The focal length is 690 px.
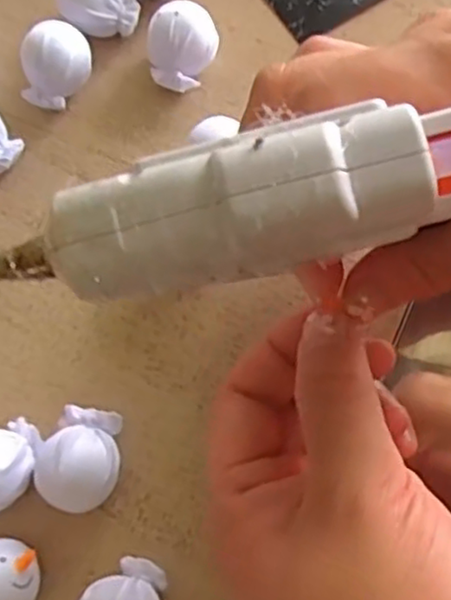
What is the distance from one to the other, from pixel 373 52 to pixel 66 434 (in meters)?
0.150

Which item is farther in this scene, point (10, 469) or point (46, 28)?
point (46, 28)

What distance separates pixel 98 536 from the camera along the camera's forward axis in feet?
0.782

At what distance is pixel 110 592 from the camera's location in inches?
8.44

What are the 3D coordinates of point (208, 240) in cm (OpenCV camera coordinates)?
(-0.3, -1.1, 12.5)

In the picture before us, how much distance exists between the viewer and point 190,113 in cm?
26.8

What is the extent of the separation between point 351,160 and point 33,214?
0.171 metres

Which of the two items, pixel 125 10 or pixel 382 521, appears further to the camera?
pixel 125 10

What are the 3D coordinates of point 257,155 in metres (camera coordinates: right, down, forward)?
(0.006, -0.026, 0.121)

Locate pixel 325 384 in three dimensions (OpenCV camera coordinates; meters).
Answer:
(0.025, 0.020, 0.166)

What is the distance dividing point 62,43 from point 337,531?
7.77 inches

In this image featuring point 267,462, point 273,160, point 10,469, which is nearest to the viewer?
point 273,160

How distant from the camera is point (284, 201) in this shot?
0.120 m

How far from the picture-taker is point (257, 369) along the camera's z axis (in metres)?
0.193

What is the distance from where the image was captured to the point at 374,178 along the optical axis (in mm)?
121

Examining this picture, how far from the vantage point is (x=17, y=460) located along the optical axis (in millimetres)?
227

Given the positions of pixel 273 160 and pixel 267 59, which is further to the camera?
pixel 267 59

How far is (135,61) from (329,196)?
181mm

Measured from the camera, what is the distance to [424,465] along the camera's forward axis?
0.465 meters

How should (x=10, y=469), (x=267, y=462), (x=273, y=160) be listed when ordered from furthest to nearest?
(x=10, y=469)
(x=267, y=462)
(x=273, y=160)

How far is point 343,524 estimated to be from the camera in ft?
0.489

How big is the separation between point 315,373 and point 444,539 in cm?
4.7
